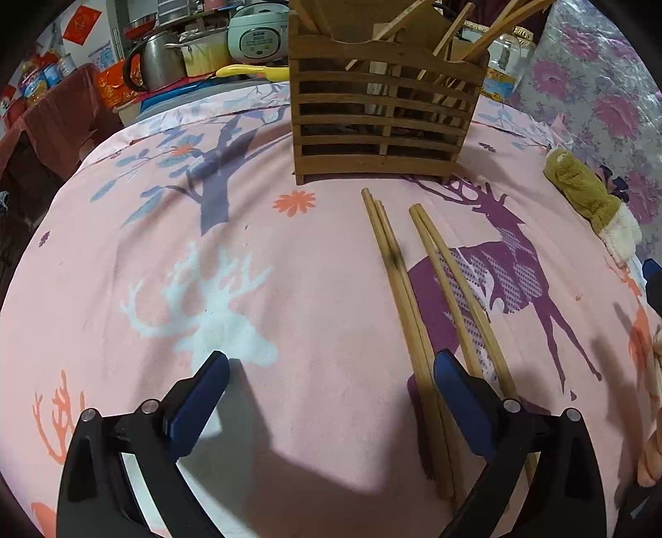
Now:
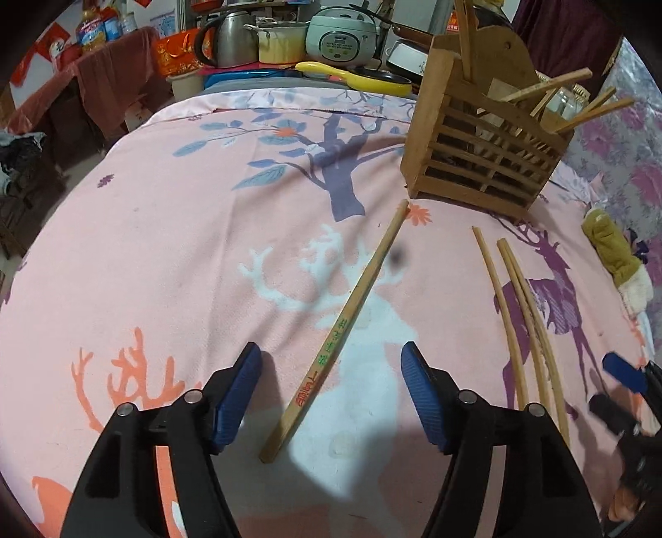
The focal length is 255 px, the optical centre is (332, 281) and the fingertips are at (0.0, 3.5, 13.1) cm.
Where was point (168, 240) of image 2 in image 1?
[79, 288]
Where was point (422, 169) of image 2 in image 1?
[297, 150]
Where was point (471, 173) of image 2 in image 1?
[362, 136]
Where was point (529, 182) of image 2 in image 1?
[446, 129]
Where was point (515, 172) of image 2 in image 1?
[422, 122]
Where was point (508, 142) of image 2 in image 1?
[398, 88]
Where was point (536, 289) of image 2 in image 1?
[471, 259]
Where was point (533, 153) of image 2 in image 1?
[444, 94]
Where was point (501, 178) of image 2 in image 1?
[404, 133]
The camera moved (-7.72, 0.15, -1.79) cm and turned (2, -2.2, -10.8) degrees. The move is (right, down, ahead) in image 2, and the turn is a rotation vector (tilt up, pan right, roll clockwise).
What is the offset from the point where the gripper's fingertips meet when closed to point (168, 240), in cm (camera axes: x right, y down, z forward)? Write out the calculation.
Match in image 1: (79, 288)
Lens distortion: too large to triangulate
Depth ≈ 15.0 cm
Right of the camera ≈ -11.4 cm
Down from the camera ≈ -2.9 cm
Offset = (right, down, depth) − fingertips = (-11.4, -2.9, 15.0) − (0.0, 3.5, 13.1) = (-11.4, -6.4, 1.9) cm
Between the fingers? no
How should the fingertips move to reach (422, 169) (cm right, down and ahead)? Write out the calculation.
Match in image 1: (297, 150)
Lens distortion: too large to triangulate
Depth ≈ 19.1 cm
Right of the camera ≈ 7.6 cm
Down from the camera ≈ -9.5 cm
Offset = (right, down, depth) − fingertips = (7.6, -9.5, 19.1) − (0.0, 3.5, 13.1) = (7.6, -13.0, 6.0) cm
Between the fingers? no
